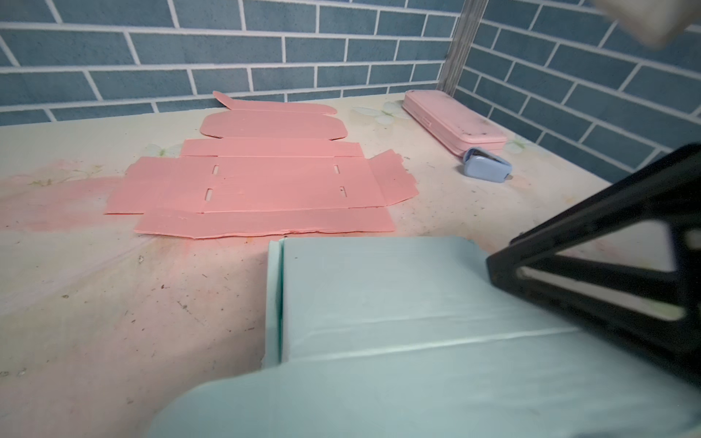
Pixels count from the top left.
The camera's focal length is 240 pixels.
Operator: Hey, can you tell me whether the gripper is to the left of the pink case at [451, 121]?
Robot: yes
Operator: Is the flat pink cardboard blank at [257, 182] at a distance of more than 20 cm from the gripper's fingertips, in a straight line?
Robot: yes
Operator: moving the gripper 20 cm forward: do the fingertips end up short of the pink case at [451, 121]?
Robot: yes
